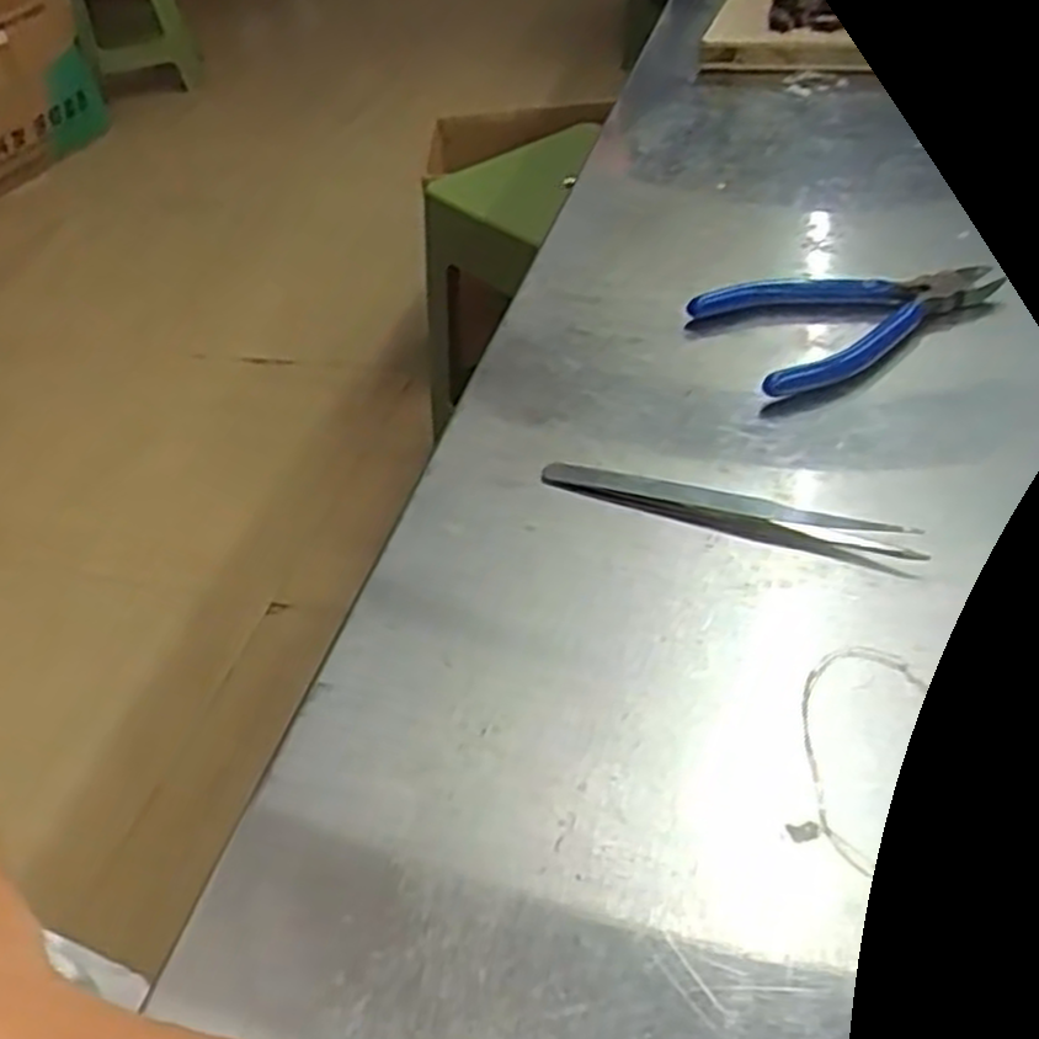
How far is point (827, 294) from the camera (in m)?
0.41
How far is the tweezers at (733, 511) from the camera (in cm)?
32.9
